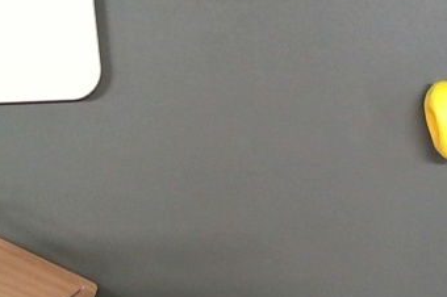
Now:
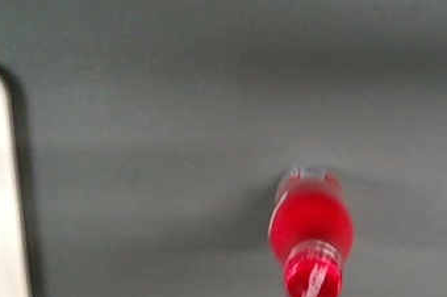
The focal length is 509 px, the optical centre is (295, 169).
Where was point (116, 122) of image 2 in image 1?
out of view
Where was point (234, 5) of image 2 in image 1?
out of view
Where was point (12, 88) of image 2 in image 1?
out of view
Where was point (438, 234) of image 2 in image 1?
out of view
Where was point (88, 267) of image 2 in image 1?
[142, 11]
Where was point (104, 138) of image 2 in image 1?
out of view
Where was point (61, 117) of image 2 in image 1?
out of view
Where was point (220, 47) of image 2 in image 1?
out of view
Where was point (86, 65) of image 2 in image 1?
out of view
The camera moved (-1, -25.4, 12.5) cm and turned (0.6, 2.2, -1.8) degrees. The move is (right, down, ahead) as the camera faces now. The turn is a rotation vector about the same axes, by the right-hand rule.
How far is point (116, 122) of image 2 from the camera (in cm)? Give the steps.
Match in image 1: out of view, so can't triangulate
Depth by eye ~ 40.2 cm
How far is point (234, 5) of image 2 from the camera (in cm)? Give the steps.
Match in image 1: out of view, so can't triangulate
Depth by eye ~ 38.7 cm
